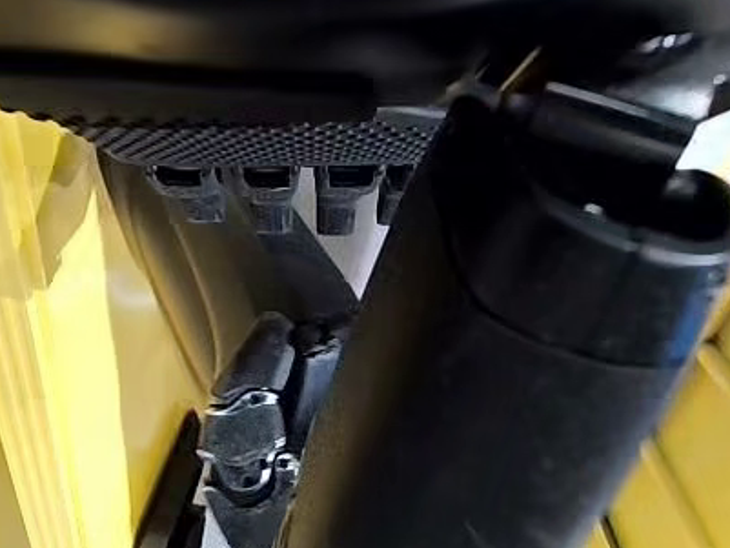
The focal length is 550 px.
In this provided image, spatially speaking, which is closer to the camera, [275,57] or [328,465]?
[275,57]

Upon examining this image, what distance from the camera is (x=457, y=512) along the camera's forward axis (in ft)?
0.245

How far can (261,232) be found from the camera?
7.55 inches

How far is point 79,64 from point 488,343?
0.056 m

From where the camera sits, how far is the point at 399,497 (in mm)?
76

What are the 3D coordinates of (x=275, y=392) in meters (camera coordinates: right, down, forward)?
(-0.031, 0.041, 0.190)

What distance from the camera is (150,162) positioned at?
0.289 feet

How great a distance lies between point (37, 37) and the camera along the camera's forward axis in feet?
0.185

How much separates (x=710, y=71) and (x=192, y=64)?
0.178ft

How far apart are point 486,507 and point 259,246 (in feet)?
0.485

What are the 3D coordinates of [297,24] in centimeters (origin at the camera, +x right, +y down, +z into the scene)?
(-0.7, -2.5, 5.6)

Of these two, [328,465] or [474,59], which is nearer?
[474,59]

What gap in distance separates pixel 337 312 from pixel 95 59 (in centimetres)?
14.8

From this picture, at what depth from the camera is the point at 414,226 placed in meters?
0.069

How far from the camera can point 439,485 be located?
7.4cm

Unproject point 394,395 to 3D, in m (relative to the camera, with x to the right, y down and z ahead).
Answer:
(0.004, 0.016, 0.072)

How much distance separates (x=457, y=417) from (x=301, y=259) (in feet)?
0.465

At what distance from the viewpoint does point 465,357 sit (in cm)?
6.6

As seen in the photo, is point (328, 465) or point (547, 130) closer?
point (547, 130)

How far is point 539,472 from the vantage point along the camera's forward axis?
2.76 inches
